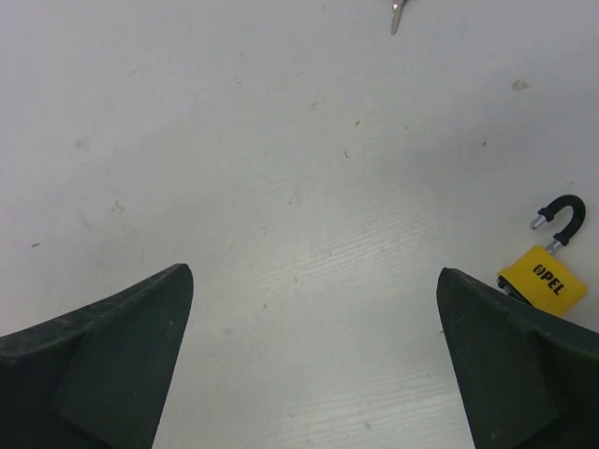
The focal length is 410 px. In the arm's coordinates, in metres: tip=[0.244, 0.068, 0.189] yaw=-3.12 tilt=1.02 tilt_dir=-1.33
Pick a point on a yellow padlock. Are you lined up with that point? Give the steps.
Yellow padlock: at (538, 281)
Where the gripper would land, going straight down: (394, 270)
Offset right in the picture ≈ 0.100 m
Offset up in the picture ≈ -0.006 m
Picture right, in the arm's axes = (cos(yaw), sin(yaw)) = (cos(-3.12), sin(-3.12)) = (-1.000, -0.022)
Picture up, in the arm's axes = (-sin(yaw), cos(yaw)) = (0.022, -1.000)
Move = offset right · picture right + offset up · picture up = 0.100 · (-1.000, -0.022) + (-0.006) · (0.022, -1.000) = (-0.100, 0.004) m
New position = tip + move = (0.244, 0.068) + (-0.100, 0.004) = (0.144, 0.072) m
Length of the move = √((-0.100)² + 0.004²) = 0.100 m
Lined up (within 0.02 m)? 0.100 ≥ 0.02, so no
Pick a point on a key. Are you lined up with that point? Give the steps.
Key: at (395, 21)
Where the gripper would land, going straight down: (394, 270)
Offset right in the picture ≈ 0.004 m
Offset up in the picture ≈ 0.216 m
Picture right, in the arm's axes = (cos(yaw), sin(yaw)) = (cos(-3.12), sin(-3.12)) = (-1.000, -0.022)
Picture up, in the arm's axes = (-sin(yaw), cos(yaw)) = (0.022, -1.000)
Move = offset right · picture right + offset up · picture up = 0.004 · (-1.000, -0.022) + 0.216 · (0.022, -1.000) = (0.001, -0.216) m
New position = tip + move = (0.244, 0.068) + (0.001, -0.216) = (0.245, -0.148) m
Length of the move = √(0.001² + (-0.216)²) = 0.216 m
Lined up (within 0.02 m)? 0.216 ≥ 0.02, so no
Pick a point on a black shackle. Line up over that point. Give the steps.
Black shackle: at (571, 201)
Where the gripper would land, going straight down: (394, 270)
Offset right in the picture ≈ 0.125 m
Offset up in the picture ≈ 0.048 m
Picture right, in the arm's axes = (cos(yaw), sin(yaw)) = (cos(-3.12), sin(-3.12)) = (-1.000, -0.022)
Picture up, in the arm's axes = (-sin(yaw), cos(yaw)) = (0.022, -1.000)
Move = offset right · picture right + offset up · picture up = 0.125 · (-1.000, -0.022) + 0.048 · (0.022, -1.000) = (-0.124, -0.051) m
New position = tip + move = (0.244, 0.068) + (-0.124, -0.051) = (0.120, 0.017) m
Length of the move = √((-0.124)² + (-0.051)²) = 0.134 m
Lined up before the move (within 0.02 m)? 0.134 ≥ 0.02, so no
